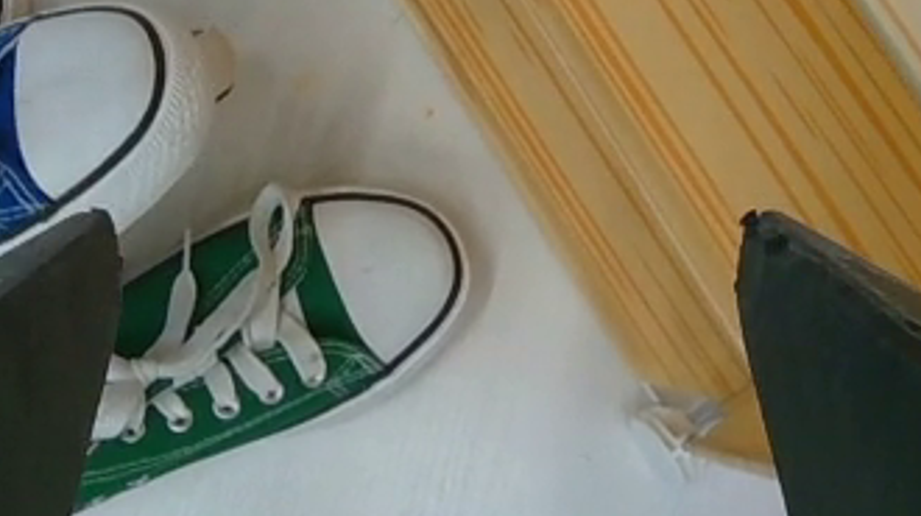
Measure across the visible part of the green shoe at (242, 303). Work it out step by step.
Real span ≈ 8.3 cm
Opposite edges: (214, 233), (291, 427)
Apparent span = √((291 - 214)² + (427 - 233)²) = 209 px
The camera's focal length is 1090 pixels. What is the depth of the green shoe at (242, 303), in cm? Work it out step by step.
Distance from the camera = focal length · real span / apparent span = 1090 · 8.3 / 209 = 43.3 cm
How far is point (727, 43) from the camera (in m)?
0.35
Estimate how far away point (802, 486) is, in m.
0.12
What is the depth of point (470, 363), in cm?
46.9
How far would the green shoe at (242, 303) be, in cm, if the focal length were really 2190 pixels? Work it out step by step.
Distance from the camera = focal length · real span / apparent span = 2190 · 8.3 / 209 = 87.0 cm
